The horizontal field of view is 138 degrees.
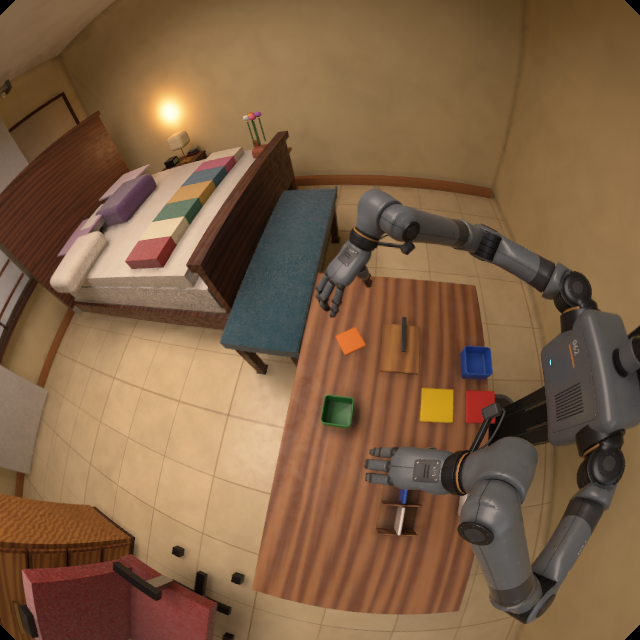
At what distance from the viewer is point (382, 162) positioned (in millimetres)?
2442

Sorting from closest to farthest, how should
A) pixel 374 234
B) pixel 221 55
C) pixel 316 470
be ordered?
1. pixel 374 234
2. pixel 316 470
3. pixel 221 55

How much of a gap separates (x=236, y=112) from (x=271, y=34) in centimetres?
94.6

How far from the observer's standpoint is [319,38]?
4.462 feet

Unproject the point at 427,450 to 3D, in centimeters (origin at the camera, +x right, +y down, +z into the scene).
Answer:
(15.8, 19.2, 33.7)

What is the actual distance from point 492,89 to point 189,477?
393.1cm

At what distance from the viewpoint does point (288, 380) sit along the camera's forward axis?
165.1cm

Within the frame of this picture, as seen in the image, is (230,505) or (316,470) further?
(230,505)

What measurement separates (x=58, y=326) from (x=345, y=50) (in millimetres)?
4336

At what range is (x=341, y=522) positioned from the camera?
0.561 metres

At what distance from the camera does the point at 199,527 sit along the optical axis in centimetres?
119.9

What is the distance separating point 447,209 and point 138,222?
2.814 m

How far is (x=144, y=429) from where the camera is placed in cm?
157.4

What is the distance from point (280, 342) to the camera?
1227 mm

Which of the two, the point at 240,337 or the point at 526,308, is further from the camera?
the point at 526,308

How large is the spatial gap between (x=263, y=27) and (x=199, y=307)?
250.5cm

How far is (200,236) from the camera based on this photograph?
1415 millimetres

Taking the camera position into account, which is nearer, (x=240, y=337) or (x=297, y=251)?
(x=240, y=337)

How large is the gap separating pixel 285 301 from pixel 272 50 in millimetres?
2344

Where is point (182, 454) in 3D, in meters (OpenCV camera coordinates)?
(-0.921, 0.901, 1.463)

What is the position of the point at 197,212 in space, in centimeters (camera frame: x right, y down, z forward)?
(-82.0, -71.9, 155.5)

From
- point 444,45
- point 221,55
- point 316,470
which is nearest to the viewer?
point 316,470

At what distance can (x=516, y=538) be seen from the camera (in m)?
0.157
